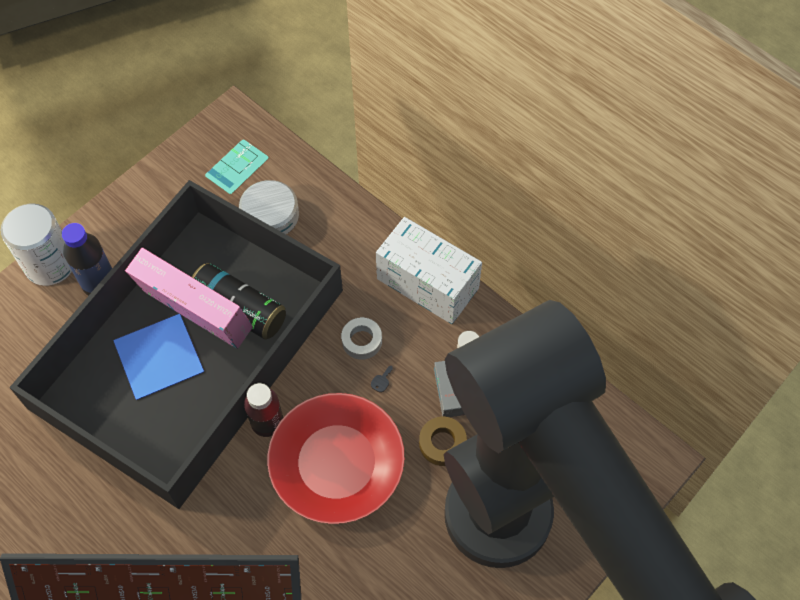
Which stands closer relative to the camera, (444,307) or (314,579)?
(314,579)

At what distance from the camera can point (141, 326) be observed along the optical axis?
1.539 metres

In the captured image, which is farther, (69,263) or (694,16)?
(69,263)

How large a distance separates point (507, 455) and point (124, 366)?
0.630 meters

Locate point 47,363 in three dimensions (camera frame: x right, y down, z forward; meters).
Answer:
(-0.469, 0.084, 1.459)

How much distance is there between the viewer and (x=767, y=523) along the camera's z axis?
7.687 feet

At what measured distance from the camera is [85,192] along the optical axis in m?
2.737

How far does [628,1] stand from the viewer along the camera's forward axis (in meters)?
1.361

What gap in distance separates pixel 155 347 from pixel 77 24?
1763mm

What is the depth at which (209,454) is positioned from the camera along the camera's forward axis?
4.651 ft

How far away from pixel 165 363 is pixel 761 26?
2.128 m

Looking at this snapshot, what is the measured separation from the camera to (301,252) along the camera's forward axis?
152.4 cm

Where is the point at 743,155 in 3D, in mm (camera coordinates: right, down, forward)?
(440, -185, 1404)

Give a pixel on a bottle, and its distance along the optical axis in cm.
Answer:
(263,410), 140.0 cm

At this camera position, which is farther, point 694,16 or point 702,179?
point 702,179

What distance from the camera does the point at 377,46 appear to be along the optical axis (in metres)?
1.888

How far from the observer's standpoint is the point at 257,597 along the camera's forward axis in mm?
1234

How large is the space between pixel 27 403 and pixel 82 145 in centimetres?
149.7

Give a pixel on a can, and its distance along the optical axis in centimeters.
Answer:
[36,243], 147.8 centimeters
